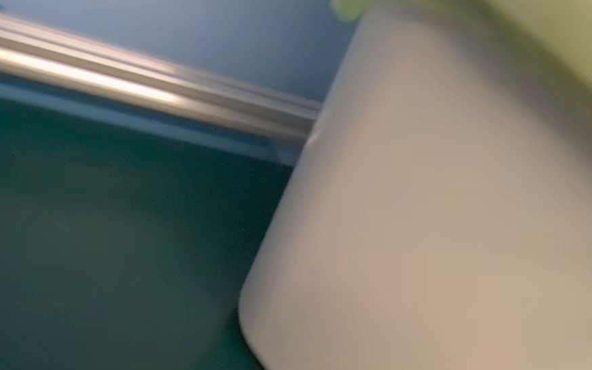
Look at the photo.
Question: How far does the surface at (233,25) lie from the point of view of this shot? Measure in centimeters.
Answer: ~41.7 centimeters

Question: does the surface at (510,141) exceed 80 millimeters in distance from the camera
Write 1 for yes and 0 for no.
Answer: 1

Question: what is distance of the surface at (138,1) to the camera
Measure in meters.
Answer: ~0.388 meters

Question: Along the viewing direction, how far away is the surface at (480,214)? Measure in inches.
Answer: ~7.8 inches

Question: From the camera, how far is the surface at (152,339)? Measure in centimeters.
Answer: ~31.2 centimeters

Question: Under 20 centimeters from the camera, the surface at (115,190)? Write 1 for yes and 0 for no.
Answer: 0

